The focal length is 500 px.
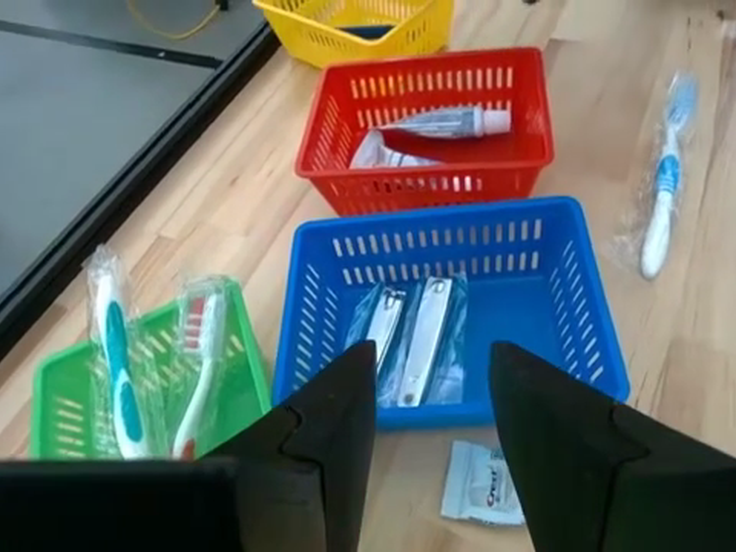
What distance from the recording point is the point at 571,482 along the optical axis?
6.8 centimetres

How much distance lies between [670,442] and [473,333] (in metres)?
0.22

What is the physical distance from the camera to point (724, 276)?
271mm

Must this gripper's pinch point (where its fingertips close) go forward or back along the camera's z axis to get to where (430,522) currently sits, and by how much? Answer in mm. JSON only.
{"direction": "forward", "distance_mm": 125}

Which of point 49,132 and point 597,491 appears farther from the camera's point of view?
point 49,132

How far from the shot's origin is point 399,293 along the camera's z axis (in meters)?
0.29

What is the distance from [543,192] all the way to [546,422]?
0.925 ft

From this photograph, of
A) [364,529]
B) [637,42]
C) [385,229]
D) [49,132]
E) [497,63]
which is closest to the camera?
[364,529]

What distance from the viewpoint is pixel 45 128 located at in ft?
6.70

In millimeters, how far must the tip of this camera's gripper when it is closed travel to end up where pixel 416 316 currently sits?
176

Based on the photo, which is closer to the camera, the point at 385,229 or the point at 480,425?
the point at 480,425

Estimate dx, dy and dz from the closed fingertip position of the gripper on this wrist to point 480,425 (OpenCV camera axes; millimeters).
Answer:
(43, 57, 142)

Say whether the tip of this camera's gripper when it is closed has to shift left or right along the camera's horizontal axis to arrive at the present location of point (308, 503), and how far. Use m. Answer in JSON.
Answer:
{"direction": "left", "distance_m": 0.022}

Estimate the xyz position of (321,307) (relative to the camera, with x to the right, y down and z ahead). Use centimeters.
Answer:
(-2.6, 1.8, 27.9)

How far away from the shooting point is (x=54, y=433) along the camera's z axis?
0.804ft

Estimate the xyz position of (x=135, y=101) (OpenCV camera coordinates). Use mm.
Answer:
(-931, -699, 2032)

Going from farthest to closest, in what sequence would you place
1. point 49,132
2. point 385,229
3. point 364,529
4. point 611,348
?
1. point 49,132
2. point 385,229
3. point 364,529
4. point 611,348

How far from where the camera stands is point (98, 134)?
1.95 m

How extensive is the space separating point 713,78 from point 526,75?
0.15 metres

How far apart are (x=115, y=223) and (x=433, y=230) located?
256 mm

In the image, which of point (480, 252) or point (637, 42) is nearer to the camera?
point (480, 252)

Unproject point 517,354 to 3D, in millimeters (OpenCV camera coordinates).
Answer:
(29, 15, 95)

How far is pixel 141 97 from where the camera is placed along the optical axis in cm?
204.5

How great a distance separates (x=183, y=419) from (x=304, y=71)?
1.113 ft

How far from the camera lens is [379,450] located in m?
0.26

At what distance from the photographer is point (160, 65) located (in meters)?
2.16

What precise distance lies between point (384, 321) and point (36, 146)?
2205mm
